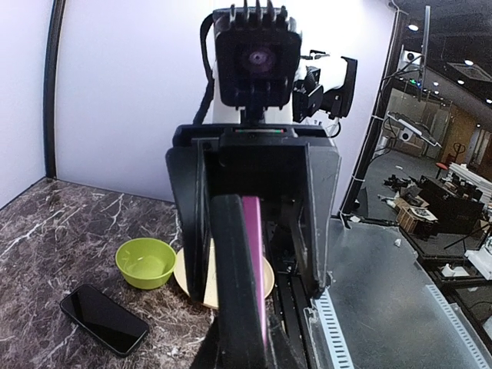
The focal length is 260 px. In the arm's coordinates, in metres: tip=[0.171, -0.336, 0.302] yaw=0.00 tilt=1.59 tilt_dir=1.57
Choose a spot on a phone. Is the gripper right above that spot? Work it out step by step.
Phone: pixel (113, 326)
Going straight down, the gripper lands: below the picture
Offset right in the picture ≈ -0.149 m
Offset up in the picture ≈ 0.160 m
Picture right, in the arm's axes = (cos(yaw), sin(yaw)) = (cos(0.00), sin(0.00)) = (1.000, 0.000)
Picture up, in the arm's axes = (-sin(yaw), cos(yaw)) = (0.000, 1.000)
Move = offset right × picture right + offset up × picture up = -0.149 × (1.000, 0.000) + 0.160 × (0.000, 1.000) = (-0.149, 0.160) m
New position = tip + move = (0.171, -0.336) + (-0.149, 0.160) = (0.022, -0.176) m
Length of the move = √((-0.149)² + 0.160²) = 0.219 m
Lined up (within 0.02 m)? 0.219 ≥ 0.02, so no
